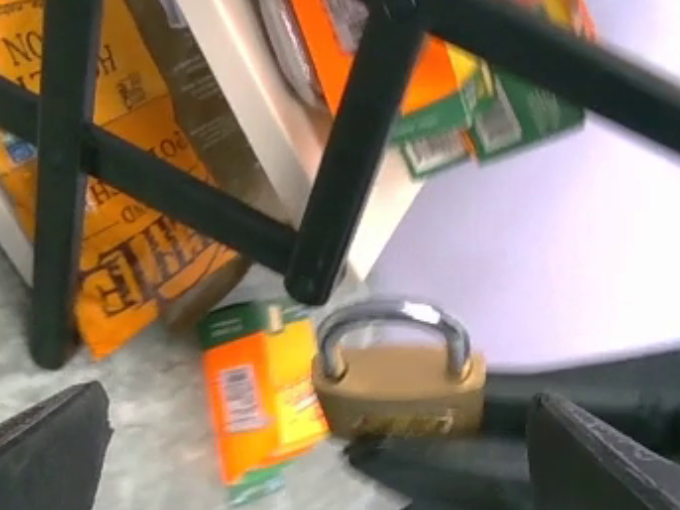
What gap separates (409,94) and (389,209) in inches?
4.06

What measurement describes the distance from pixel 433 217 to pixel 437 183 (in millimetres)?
40

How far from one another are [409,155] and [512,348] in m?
0.453

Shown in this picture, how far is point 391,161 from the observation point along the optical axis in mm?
476

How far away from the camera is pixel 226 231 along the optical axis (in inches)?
15.92

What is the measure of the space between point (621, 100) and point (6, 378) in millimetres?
386

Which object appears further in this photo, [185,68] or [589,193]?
[589,193]

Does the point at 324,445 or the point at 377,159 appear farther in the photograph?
the point at 324,445

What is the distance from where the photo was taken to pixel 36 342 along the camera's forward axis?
1.594 feet

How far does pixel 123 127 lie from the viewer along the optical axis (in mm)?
528

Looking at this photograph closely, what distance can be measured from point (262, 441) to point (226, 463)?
0.140 feet

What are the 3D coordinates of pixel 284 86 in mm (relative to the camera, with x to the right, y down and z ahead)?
(-28, -84, 396)

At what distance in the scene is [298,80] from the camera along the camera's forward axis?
15.31 inches

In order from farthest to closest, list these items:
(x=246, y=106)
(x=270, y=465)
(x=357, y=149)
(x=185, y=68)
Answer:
1. (x=270, y=465)
2. (x=185, y=68)
3. (x=246, y=106)
4. (x=357, y=149)

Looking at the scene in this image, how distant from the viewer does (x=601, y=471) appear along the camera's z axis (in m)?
0.102

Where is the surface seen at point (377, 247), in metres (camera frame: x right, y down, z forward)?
(0.021, -0.004, 0.435)

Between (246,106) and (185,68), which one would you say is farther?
(185,68)

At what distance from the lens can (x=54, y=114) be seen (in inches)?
15.48

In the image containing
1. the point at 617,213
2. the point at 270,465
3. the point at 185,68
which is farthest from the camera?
the point at 617,213

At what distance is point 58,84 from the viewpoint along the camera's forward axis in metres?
0.384

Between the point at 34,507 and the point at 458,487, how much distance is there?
104 millimetres

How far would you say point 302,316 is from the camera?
2.133ft

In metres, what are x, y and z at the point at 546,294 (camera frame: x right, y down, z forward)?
(0.230, 0.045, 0.864)
